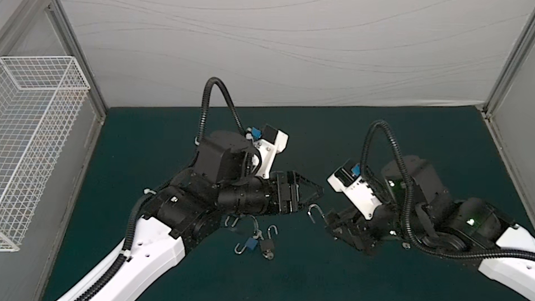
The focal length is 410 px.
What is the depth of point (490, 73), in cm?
118.9
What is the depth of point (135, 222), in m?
0.506
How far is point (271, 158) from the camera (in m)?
0.659
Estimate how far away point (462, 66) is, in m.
1.180
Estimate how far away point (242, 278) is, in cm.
93.0
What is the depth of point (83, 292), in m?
0.438
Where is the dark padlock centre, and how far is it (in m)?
(268, 252), 0.942 m
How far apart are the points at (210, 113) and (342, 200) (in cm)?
25.3
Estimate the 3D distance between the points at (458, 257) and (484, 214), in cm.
6.8
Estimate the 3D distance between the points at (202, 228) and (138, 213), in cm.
8.3
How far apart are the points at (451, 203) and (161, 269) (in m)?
0.397
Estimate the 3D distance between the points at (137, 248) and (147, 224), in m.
0.035
